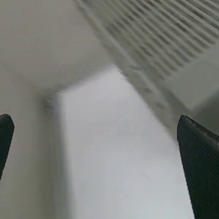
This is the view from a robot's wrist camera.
The camera is separated from the shelf at (94, 194) by 56 cm.
Between pixel (67, 149) and the shelf at (94, 194), the distance is 12 cm.
The estimated distance from pixel (157, 78) to pixel (166, 194) is 24 cm.
From the lens, pixel (67, 149) is about 63 cm away.
